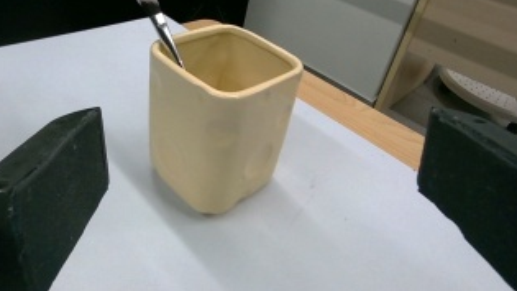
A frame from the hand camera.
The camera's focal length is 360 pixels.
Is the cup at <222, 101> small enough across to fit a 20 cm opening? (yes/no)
Yes.
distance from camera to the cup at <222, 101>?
0.193 m.
